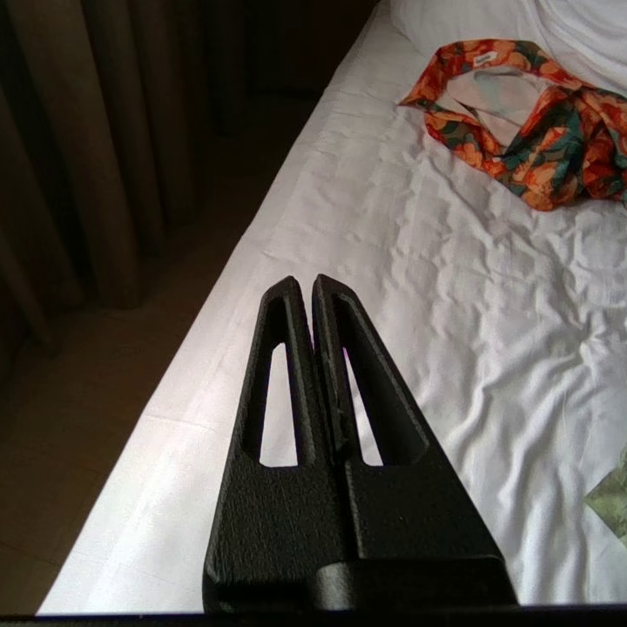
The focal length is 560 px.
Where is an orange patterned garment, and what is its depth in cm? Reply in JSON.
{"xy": [541, 129], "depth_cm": 85.1}
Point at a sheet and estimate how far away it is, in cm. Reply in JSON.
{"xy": [576, 312], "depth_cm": 73.1}
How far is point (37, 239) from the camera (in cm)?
129.8
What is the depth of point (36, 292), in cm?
135.6
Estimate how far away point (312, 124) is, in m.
1.052
